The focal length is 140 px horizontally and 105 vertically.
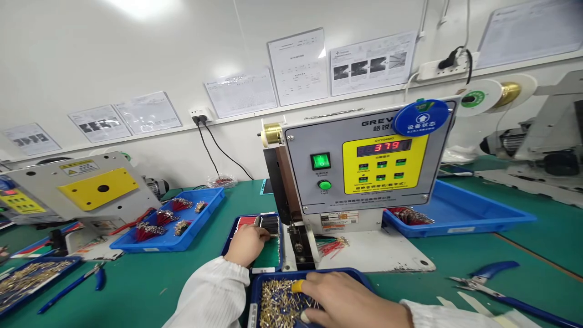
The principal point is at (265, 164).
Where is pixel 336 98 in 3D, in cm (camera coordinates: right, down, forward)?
(31.0, -38.4, 62.9)

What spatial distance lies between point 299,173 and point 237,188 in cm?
64.9

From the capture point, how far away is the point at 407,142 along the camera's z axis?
0.178 m

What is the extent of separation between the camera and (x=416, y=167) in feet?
0.625

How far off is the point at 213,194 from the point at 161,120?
0.569 metres

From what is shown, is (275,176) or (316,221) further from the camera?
(316,221)

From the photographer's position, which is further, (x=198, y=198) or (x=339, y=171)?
(x=198, y=198)

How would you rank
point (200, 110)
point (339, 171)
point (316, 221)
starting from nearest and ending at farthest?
1. point (339, 171)
2. point (316, 221)
3. point (200, 110)

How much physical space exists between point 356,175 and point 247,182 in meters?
0.689

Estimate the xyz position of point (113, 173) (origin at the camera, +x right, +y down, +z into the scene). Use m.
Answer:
(-0.521, 0.040, 0.490)

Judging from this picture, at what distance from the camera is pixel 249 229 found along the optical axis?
0.346 meters

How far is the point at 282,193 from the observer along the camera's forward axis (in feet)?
0.915

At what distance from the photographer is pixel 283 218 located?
0.925 ft

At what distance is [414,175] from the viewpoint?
0.197m

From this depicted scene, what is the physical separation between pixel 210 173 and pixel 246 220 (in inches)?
22.04

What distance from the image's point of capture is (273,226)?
17.86 inches

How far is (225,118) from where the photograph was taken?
71.0cm

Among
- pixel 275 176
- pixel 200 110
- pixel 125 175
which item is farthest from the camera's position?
pixel 200 110

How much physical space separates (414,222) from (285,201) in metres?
0.337

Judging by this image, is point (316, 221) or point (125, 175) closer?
point (316, 221)

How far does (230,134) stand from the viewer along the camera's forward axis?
734mm

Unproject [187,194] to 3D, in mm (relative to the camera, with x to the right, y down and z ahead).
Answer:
(-411, 207, 754)
